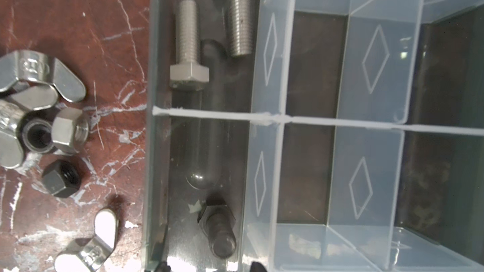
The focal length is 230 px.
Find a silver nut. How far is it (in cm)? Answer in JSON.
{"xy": [69, 135], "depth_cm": 13.5}
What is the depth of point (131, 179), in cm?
16.3
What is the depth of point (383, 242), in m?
0.121
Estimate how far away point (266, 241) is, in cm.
11.9
